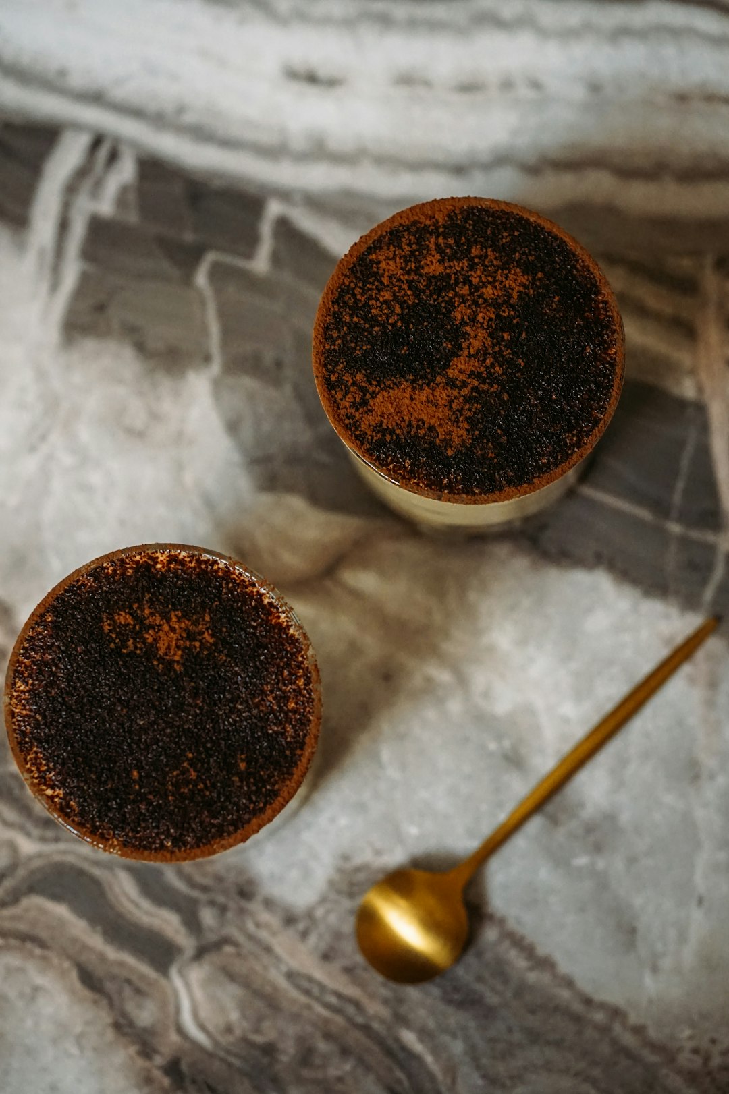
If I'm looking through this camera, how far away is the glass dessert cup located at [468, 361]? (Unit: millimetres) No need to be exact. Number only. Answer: 379
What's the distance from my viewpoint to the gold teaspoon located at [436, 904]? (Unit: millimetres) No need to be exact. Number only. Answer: 396
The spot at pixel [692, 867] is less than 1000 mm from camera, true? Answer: Yep
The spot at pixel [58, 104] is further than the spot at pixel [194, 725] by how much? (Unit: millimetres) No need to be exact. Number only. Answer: 60
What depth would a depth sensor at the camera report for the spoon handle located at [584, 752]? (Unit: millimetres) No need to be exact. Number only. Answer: 400
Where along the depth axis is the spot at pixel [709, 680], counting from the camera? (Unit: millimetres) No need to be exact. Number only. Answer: 408
